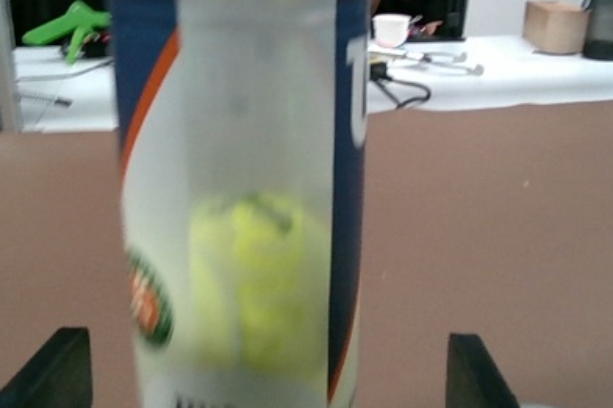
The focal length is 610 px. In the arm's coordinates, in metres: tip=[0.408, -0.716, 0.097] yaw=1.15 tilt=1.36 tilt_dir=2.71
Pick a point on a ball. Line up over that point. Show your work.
Ball: at (249, 280)
Spot straight below the gripper: (269, 366)
Gap right in the picture ≈ -0.006 m
Gap up in the picture ≈ 0.003 m
Picture right, in the arm's axes = (cos(yaw), sin(yaw)) = (cos(1.15), sin(1.15)) = (0.408, 0.913)
Picture up, in the arm's axes = (-sin(yaw), cos(yaw)) = (-0.913, 0.408)
Move = gap right · picture right + gap up · picture up = -0.006 · (0.408, 0.913) + 0.003 · (-0.913, 0.408) = (-0.005, -0.004) m
New position = tip + move = (0.408, -0.716) + (-0.005, -0.004) = (0.403, -0.720) m
Length of the move = √((-0.005)² + (-0.004)²) = 0.006 m
Lined up to begin with (within 0.02 m)? 0.006 < 0.02, so yes
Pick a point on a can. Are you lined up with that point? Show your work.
Can: at (243, 243)
Spot straight below the gripper: (269, 366)
Gap right in the picture ≈ -0.007 m
Gap up in the picture ≈ 0.003 m
Picture right, in the arm's axes = (cos(yaw), sin(yaw)) = (cos(1.15), sin(1.15)) = (0.408, 0.913)
Picture up, in the arm's axes = (-sin(yaw), cos(yaw)) = (-0.913, 0.408)
Move = gap right · picture right + gap up · picture up = -0.007 · (0.408, 0.913) + 0.003 · (-0.913, 0.408) = (-0.006, -0.005) m
New position = tip + move = (0.408, -0.716) + (-0.006, -0.005) = (0.402, -0.721) m
Length of the move = √((-0.006)² + (-0.005)²) = 0.008 m
Lined up (within 0.02 m)? 0.008 < 0.02, so yes
